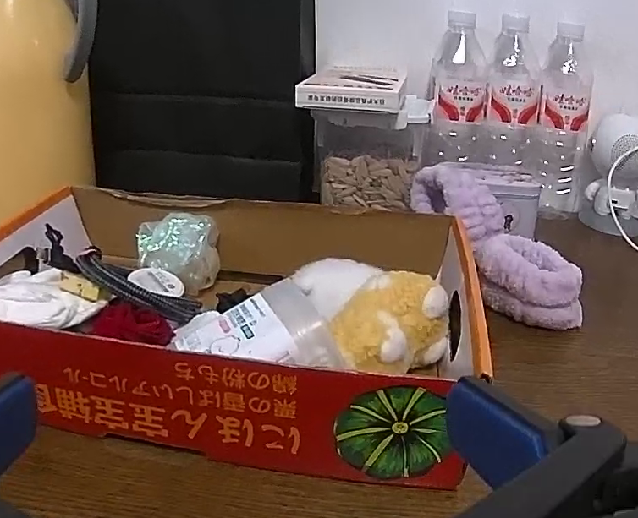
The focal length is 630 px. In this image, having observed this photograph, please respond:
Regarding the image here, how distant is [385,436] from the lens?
0.973 ft

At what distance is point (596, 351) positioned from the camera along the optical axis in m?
0.444

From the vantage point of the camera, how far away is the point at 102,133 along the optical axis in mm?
676

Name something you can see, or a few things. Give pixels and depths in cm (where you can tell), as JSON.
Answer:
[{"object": "clear bottle", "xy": [252, 324]}, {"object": "plush toy", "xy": [377, 311], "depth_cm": 37.5}]

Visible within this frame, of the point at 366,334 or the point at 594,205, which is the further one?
the point at 594,205

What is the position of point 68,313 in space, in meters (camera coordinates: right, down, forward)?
(-0.153, 0.034, 0.363)

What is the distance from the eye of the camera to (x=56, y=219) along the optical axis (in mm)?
492

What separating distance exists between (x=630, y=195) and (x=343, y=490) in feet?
1.821

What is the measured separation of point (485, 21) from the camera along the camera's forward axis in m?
0.682

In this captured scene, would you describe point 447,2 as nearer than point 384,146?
No

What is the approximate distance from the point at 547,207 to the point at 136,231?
0.470 m

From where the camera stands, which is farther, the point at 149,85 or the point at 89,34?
the point at 149,85

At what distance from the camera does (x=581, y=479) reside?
75mm

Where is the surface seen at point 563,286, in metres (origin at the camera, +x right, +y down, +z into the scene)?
(0.187, 0.022, 0.454)

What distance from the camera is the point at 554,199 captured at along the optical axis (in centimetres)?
71.1

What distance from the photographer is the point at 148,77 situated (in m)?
0.649

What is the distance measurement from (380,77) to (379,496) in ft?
1.506

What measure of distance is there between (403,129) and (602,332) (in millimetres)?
269
